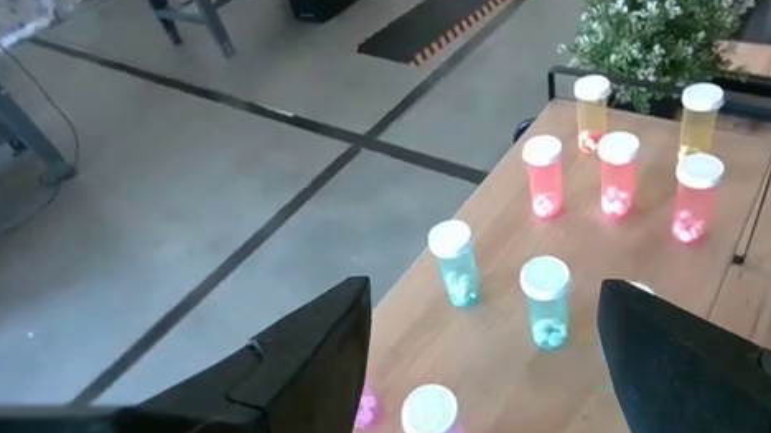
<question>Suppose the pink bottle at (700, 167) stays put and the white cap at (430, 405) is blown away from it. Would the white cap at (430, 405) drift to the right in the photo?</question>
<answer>No</answer>
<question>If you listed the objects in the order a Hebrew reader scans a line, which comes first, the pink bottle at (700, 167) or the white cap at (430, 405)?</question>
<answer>The pink bottle</answer>
